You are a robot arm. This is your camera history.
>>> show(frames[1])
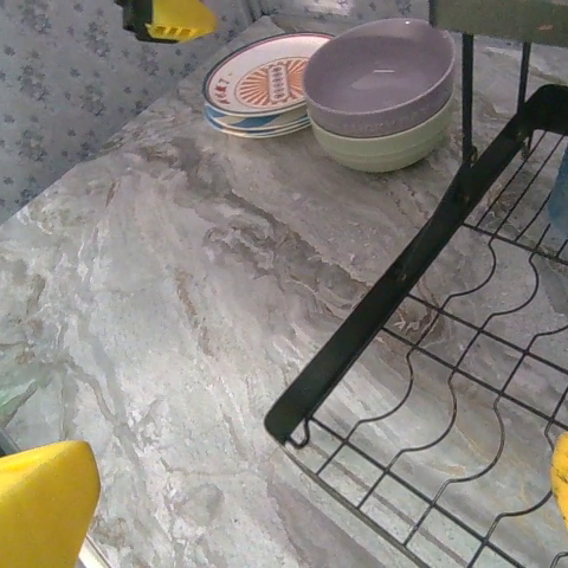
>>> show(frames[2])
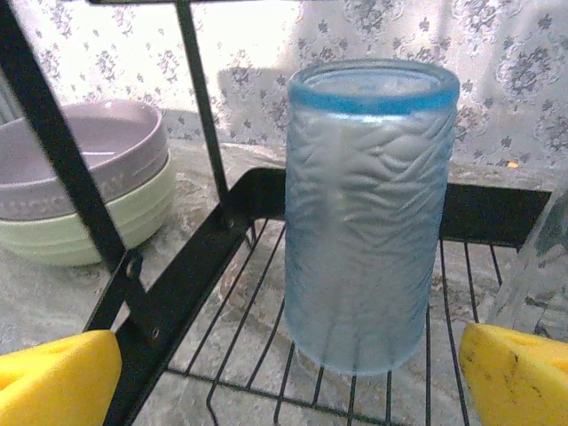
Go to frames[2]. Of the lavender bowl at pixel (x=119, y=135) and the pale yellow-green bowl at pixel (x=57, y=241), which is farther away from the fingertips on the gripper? The lavender bowl
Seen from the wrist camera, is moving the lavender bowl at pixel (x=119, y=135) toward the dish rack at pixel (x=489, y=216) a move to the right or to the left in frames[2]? Right
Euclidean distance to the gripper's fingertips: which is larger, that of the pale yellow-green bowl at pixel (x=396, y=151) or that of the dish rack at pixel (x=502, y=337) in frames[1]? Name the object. The pale yellow-green bowl
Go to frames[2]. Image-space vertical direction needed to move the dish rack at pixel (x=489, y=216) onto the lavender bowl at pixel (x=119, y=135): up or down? Up
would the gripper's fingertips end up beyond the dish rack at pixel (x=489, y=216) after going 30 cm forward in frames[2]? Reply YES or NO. YES
